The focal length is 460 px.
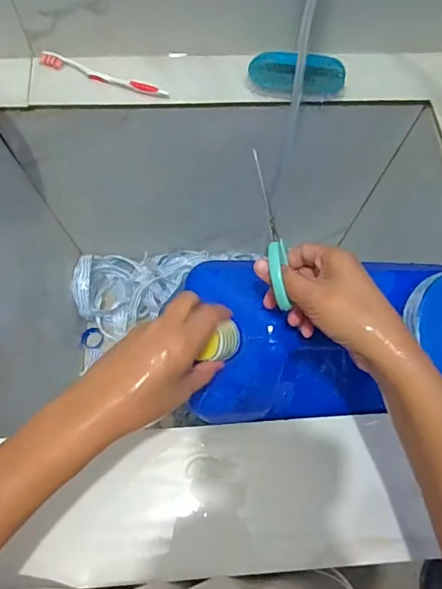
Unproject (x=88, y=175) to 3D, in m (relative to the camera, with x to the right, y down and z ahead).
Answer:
(-0.216, -0.194, 0.749)

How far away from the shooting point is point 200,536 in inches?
16.33

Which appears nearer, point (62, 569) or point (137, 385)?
point (137, 385)

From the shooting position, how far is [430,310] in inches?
16.62

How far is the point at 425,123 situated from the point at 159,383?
55.3 cm

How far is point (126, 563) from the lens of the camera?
1.316 ft

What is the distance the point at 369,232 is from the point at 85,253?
53.4 cm

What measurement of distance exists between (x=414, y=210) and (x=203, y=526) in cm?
54.9

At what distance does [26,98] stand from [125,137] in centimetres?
14.4

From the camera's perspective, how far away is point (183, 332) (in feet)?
1.093

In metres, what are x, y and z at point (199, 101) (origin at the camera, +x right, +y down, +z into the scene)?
(-0.029, -0.258, 0.618)

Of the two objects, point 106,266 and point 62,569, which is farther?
point 106,266

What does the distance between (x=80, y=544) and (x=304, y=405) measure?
24.2 cm

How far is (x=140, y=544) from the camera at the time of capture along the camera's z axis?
0.408 m

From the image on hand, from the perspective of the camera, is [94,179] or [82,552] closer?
[82,552]

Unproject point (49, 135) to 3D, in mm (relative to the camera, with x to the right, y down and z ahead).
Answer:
(-242, -225, 650)

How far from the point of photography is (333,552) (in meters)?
0.411

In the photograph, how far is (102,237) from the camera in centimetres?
88.4

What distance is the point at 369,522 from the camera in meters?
0.420

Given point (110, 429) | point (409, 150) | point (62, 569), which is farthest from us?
point (409, 150)

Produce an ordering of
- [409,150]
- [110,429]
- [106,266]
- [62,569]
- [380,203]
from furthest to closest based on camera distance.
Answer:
[106,266] > [380,203] > [409,150] > [62,569] > [110,429]

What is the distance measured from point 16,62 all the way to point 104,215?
285 mm

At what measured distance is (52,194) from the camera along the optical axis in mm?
761
